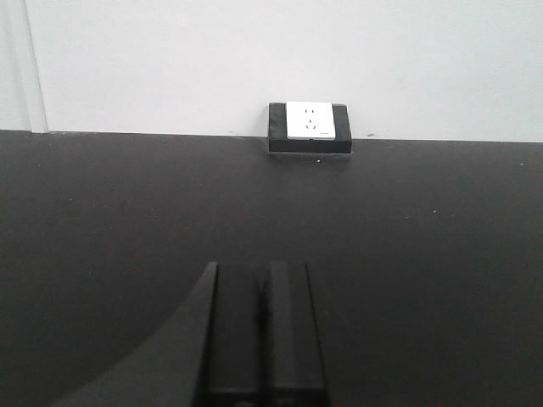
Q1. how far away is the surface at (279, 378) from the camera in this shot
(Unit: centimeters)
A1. Approx. 7.6 cm

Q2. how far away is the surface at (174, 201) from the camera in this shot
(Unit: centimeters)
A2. Approx. 55.0 cm

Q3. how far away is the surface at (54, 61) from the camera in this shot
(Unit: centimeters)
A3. Approx. 74.8 cm

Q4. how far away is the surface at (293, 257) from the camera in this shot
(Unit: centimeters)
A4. Approx. 44.0 cm

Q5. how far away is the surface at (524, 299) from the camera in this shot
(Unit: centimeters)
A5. Approx. 38.7 cm

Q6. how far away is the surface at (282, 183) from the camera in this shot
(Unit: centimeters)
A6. Approx. 61.4 cm

